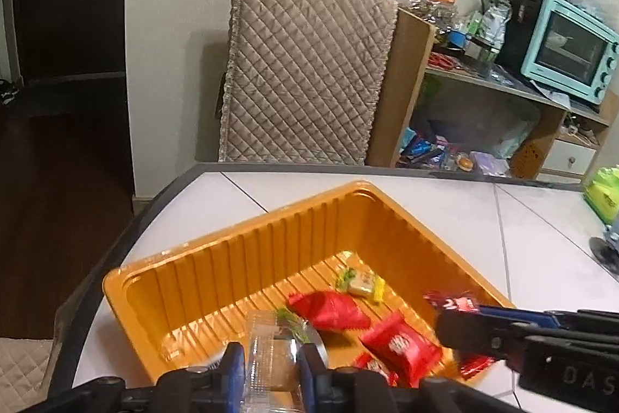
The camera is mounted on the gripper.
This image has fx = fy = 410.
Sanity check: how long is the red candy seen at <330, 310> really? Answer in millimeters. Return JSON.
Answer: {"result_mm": 58}
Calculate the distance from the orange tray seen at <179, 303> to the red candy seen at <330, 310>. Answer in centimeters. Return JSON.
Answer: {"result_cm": 12.0}
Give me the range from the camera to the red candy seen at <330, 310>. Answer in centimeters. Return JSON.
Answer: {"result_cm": 31.2}
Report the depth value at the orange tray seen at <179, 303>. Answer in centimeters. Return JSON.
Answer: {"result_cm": 31.7}
